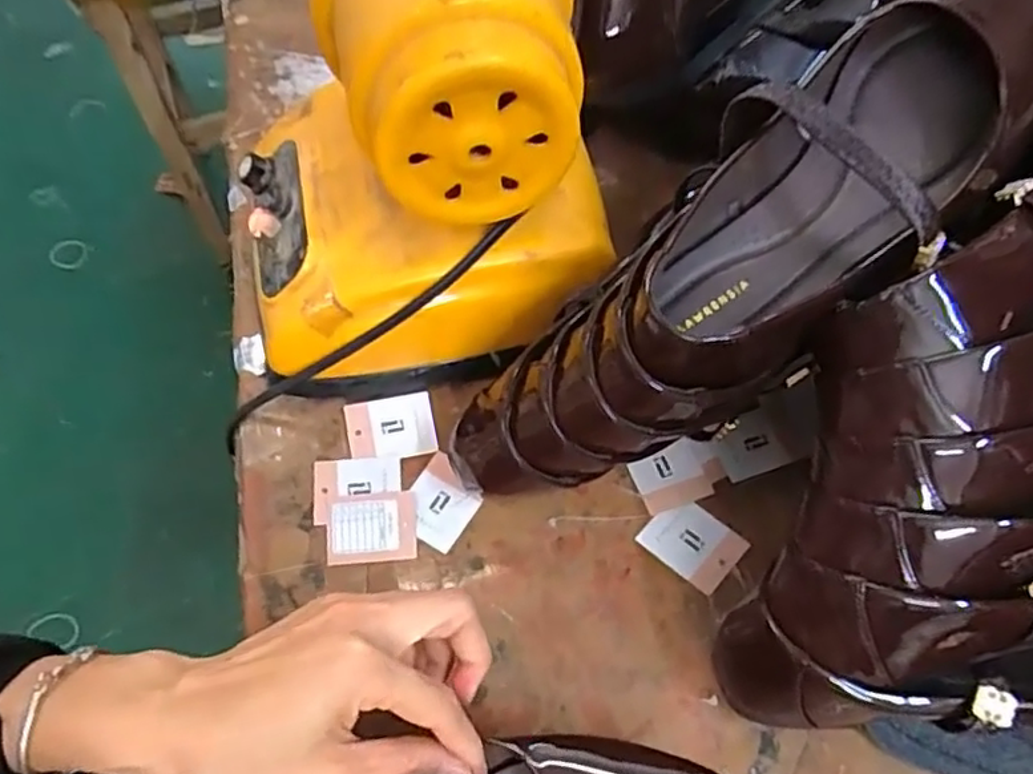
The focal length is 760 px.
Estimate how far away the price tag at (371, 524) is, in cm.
42.0
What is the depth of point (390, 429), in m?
0.444
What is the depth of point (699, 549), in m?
0.416
